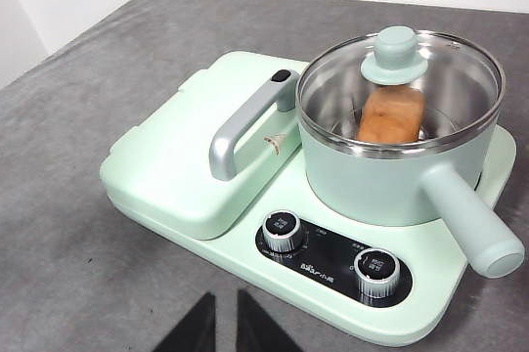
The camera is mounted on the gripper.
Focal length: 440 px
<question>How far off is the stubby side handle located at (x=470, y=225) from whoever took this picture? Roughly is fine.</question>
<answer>29 centimeters.</answer>
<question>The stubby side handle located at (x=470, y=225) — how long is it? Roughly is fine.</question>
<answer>9 centimeters.</answer>
